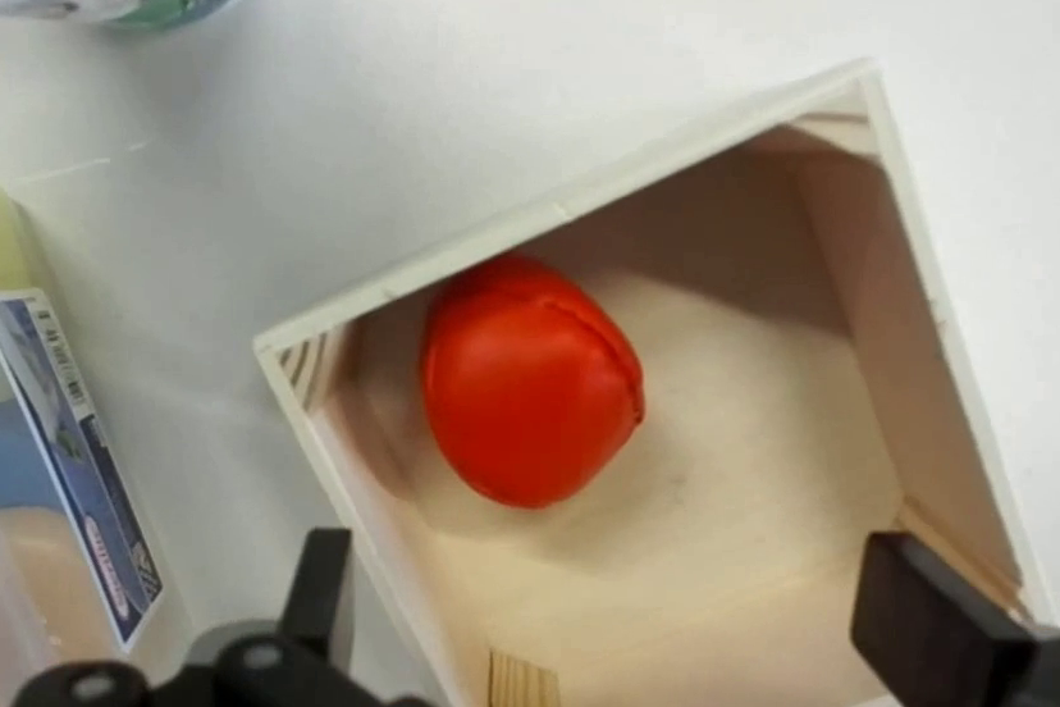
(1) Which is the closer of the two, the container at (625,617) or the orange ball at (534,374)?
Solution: the orange ball
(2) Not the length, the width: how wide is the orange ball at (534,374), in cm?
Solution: ~5.4 centimetres
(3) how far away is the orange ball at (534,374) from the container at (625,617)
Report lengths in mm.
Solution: ~98 millimetres
